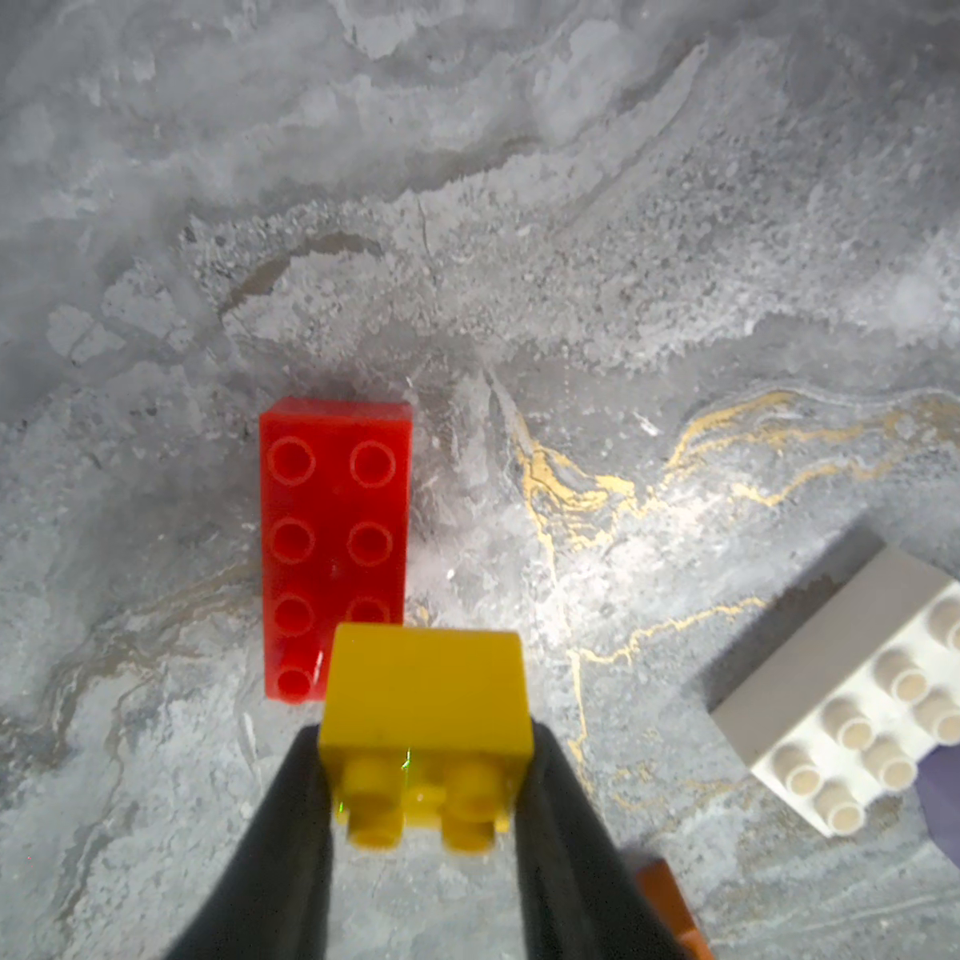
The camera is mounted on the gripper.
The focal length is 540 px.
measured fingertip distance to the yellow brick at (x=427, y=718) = 0.017 metres
